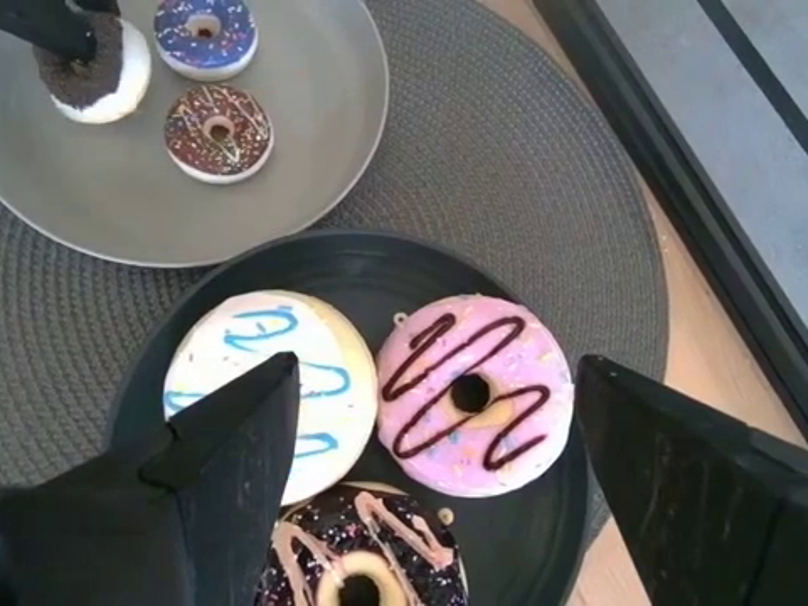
Question: how much to move the arm left or right and up or down so it lines up with the chocolate-sprinkled donut at (x=357, y=564)
(in m)
Answer: 0.022 to the left, 0.103 down

Question: need to line up on the dark plate at (x=566, y=507), how much each way
(in m)
Answer: 0.067 to the right, 0.109 down

Question: From the wrist camera view, is the pink donut at (x=473, y=396) on the gripper's left side? Yes or no?
Answer: no

Question: Where does the white donut at (x=329, y=361) sit, left or right, with respect to the gripper?
Answer: left

Question: If the gripper moves 0.2 m in the direction it points, is it still short of the pink donut at (x=473, y=396), or not? Yes or no?
Answer: no

